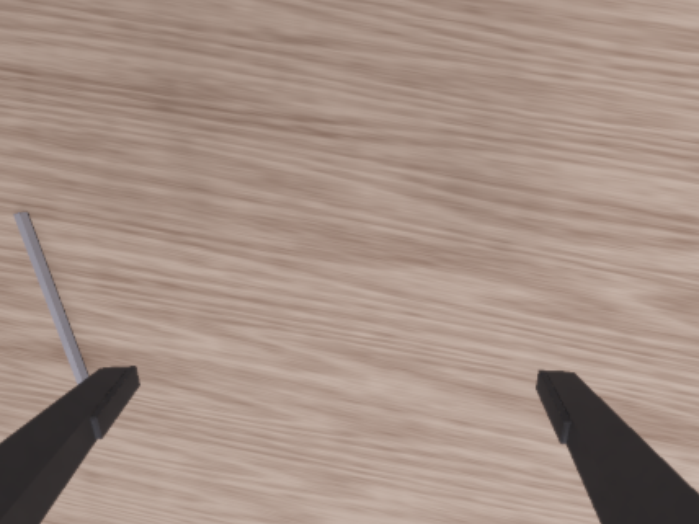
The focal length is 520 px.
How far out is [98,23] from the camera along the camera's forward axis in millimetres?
170

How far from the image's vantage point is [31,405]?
20.0cm

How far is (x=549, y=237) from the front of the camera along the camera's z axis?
162 mm

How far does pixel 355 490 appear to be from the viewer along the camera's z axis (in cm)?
18.8

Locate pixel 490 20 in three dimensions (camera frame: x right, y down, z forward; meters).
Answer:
(0.042, -0.072, 0.154)

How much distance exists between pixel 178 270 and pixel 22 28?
9.1 cm

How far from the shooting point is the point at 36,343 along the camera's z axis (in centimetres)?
19.5

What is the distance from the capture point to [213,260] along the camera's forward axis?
7.06 inches

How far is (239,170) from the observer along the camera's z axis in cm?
17.3

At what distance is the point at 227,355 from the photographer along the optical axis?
0.607ft

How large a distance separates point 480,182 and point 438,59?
0.129ft

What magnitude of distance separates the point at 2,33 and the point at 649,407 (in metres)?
0.25

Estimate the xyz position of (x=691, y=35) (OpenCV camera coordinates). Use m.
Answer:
(0.099, -0.066, 0.147)

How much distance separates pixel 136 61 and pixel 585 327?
6.65 inches

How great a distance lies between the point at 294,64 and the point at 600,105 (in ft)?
0.31

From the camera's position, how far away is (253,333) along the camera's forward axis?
0.598 feet

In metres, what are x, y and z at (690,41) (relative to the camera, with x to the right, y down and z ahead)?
(0.099, -0.064, 0.147)
